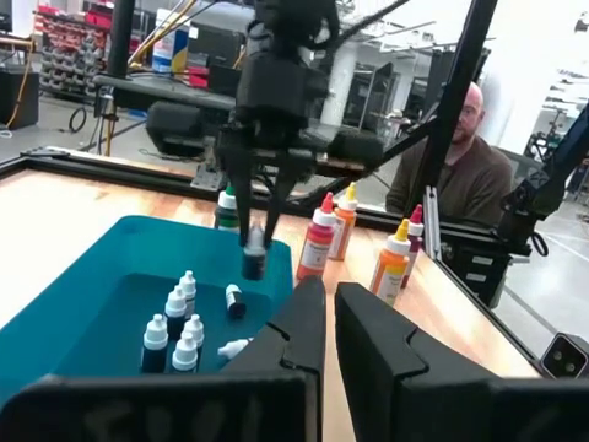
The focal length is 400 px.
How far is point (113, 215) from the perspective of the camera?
725 millimetres

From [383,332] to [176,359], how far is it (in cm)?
28.7

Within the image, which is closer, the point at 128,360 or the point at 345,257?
the point at 128,360

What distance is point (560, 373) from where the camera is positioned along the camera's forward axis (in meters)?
0.447

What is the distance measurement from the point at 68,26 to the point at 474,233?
4574 mm

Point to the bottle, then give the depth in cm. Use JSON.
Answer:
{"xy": [255, 260], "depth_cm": 32.2}

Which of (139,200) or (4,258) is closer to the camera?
(4,258)

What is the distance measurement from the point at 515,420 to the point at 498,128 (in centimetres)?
554.5

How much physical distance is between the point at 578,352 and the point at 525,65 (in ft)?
16.855

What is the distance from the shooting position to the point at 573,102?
184.01 inches

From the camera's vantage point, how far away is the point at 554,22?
14.330 ft

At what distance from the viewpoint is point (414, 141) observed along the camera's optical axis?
928 millimetres

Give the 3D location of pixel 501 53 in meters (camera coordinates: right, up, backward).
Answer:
(2.381, 1.929, -4.541)

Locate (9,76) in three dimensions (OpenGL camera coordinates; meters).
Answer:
(-2.577, 1.302, -3.589)

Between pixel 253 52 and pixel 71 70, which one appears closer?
pixel 253 52

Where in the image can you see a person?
(457,155)

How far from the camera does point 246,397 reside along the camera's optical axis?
0.034 metres

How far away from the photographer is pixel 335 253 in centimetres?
73.5

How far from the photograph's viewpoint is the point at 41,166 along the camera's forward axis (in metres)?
0.909
